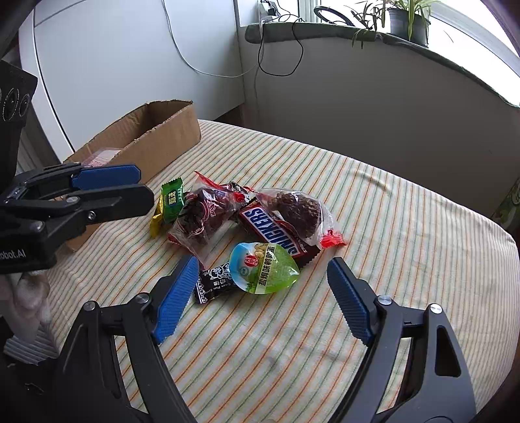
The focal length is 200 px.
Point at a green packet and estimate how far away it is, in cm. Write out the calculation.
Location: (260, 267)
Edge pixels: (229, 268), (298, 268)
Size in the image = 298 − 229 = 69 px
Actual size ≈ 5.1 cm
Distance = focal length × actual size ÷ size in the image = 200 × 5.1 ÷ 69 = 14.8 cm
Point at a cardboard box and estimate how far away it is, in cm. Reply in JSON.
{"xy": [156, 132], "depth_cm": 20.9}
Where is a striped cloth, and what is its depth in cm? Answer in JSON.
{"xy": [282, 356], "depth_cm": 10.9}
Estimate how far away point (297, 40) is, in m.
0.45
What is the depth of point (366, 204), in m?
0.19
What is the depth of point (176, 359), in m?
0.11
